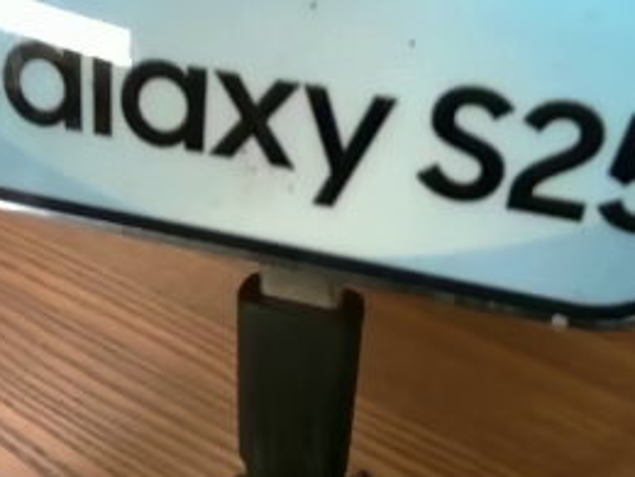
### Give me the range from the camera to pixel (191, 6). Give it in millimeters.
63

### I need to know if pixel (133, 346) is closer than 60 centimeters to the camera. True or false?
True.

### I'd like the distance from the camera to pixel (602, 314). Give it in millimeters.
67

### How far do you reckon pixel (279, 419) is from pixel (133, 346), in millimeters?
330

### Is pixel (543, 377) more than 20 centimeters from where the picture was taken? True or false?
True.

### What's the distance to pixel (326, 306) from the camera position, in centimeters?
7.8

